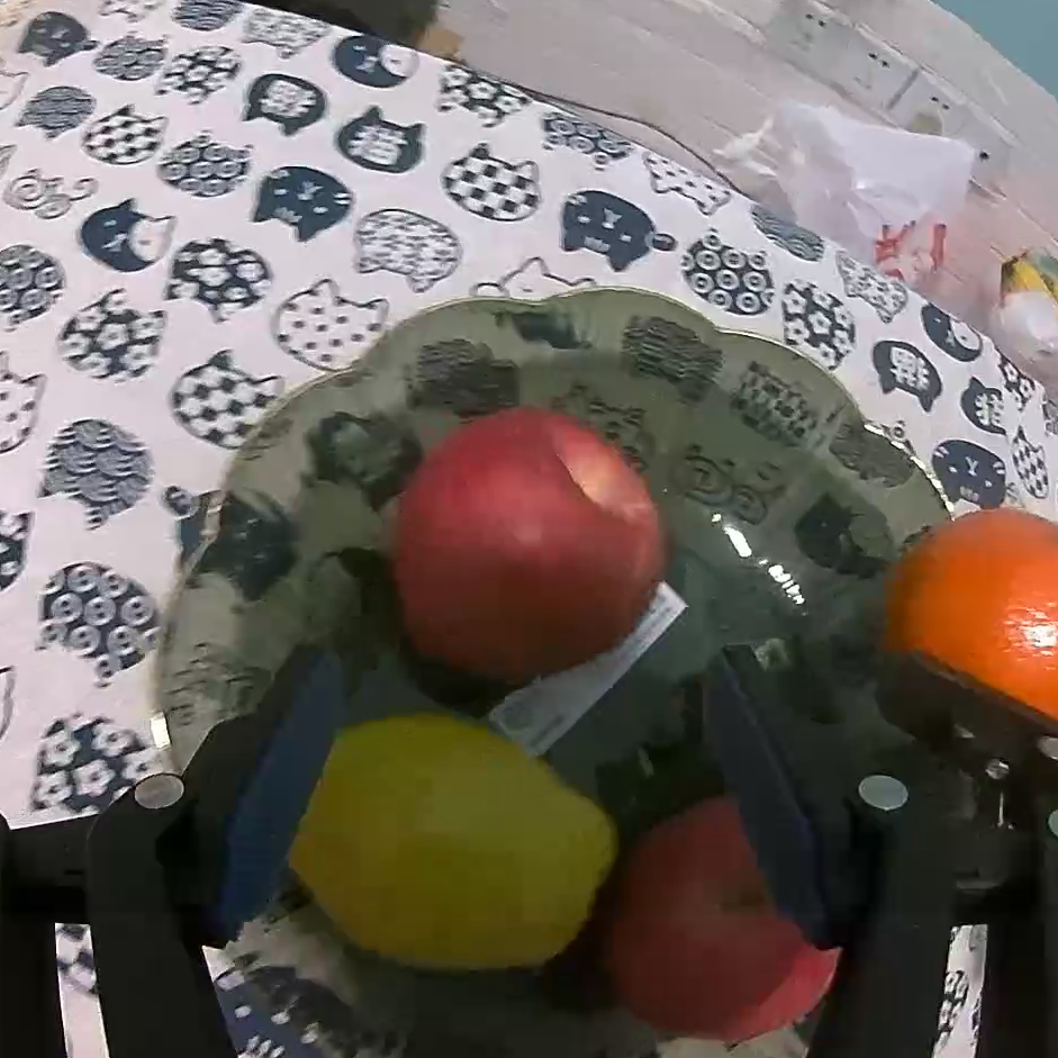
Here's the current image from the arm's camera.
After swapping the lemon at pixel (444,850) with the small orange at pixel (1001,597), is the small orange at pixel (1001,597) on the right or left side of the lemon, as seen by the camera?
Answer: left
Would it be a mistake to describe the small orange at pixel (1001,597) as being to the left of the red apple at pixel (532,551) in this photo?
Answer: yes
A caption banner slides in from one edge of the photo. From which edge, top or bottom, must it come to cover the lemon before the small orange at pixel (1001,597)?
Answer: bottom
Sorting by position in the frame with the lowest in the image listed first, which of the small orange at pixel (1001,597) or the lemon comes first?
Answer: the lemon
